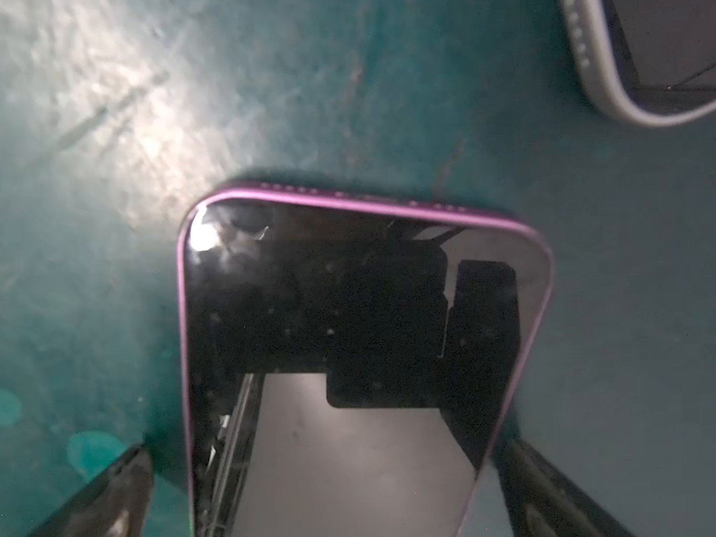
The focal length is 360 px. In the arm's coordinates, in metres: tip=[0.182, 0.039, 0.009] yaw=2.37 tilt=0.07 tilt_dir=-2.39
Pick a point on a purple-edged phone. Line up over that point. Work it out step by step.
Purple-edged phone: at (361, 309)
Going straight down, the gripper lands at: (322, 466)
Error right in the image ≈ 0.009 m
Error up in the image ≈ 0.045 m
Image right, in the arm's axes = (cos(yaw), sin(yaw)) = (cos(2.37), sin(2.37)) = (-0.717, 0.697)
Image up, in the arm's axes = (-sin(yaw), cos(yaw)) = (-0.697, -0.717)
Move = error right × image right + error up × image up = 0.009 × (-0.717, 0.697) + 0.045 × (-0.697, -0.717) = (-0.038, -0.026) m
Goal = tip + move = (0.182, 0.039) + (-0.038, -0.026) = (0.144, 0.013) m
Distance to move = √((-0.038)² + (-0.026)²) = 0.046 m
Lined up to begin with (within 0.02 m)? 0.046 ≥ 0.02, so no
